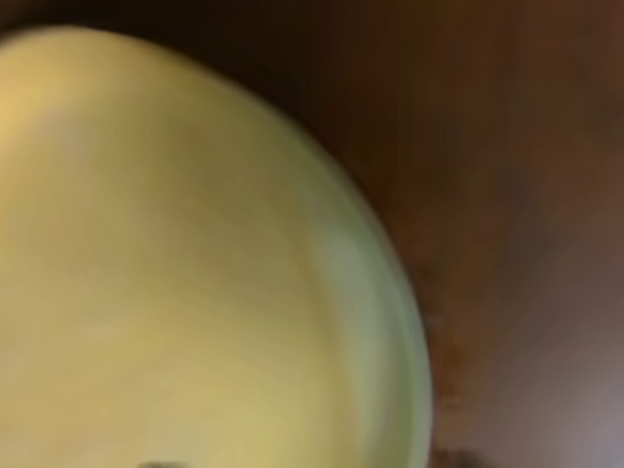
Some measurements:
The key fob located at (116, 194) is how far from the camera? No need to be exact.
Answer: I can't spot any key fob.
So how far away from us is point (262, 339) in this picture? No need to be exact.
Answer: About 19 cm.
Give a pixel on a yellow plate, and its distance along the optical axis in cm.
Answer: (98, 292), 20 cm
